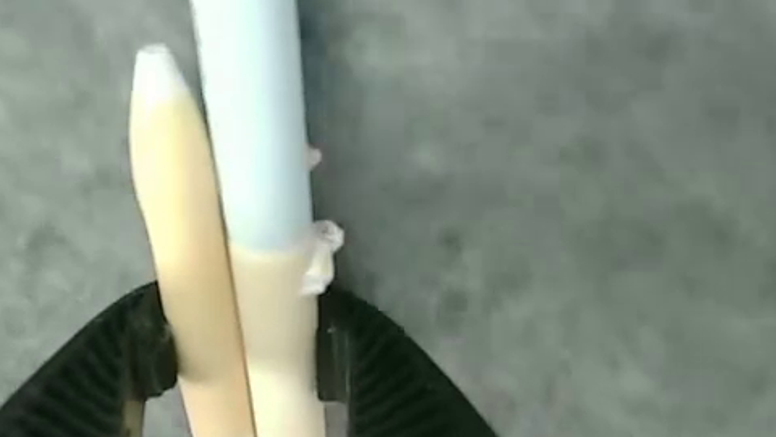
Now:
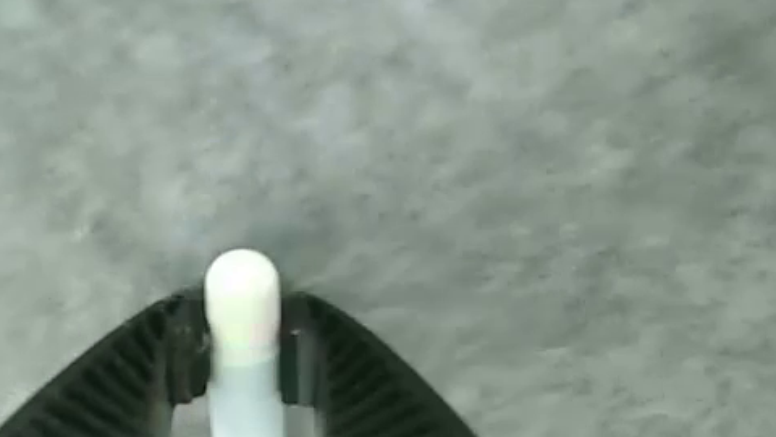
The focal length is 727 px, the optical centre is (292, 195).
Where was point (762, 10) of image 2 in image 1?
out of view
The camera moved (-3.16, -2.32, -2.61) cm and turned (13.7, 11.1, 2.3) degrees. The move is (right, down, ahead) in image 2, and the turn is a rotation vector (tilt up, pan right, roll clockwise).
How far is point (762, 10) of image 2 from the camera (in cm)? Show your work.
In image 1: out of view, so can't triangulate
Depth by eye ≈ 10.3 cm
